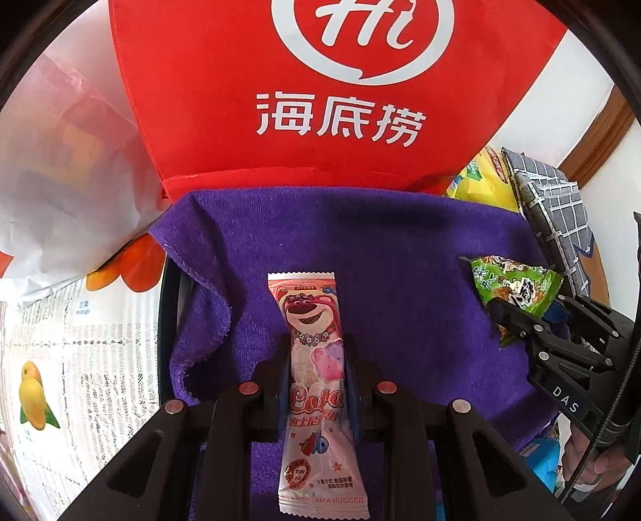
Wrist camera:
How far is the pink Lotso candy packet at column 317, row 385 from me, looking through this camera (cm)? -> 9.1 cm
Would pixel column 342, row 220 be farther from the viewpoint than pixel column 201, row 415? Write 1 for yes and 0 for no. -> 1
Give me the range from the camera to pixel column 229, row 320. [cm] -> 13.3 cm
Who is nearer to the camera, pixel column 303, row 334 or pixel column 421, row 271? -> pixel column 303, row 334
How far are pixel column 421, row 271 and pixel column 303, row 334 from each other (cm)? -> 11.5 cm
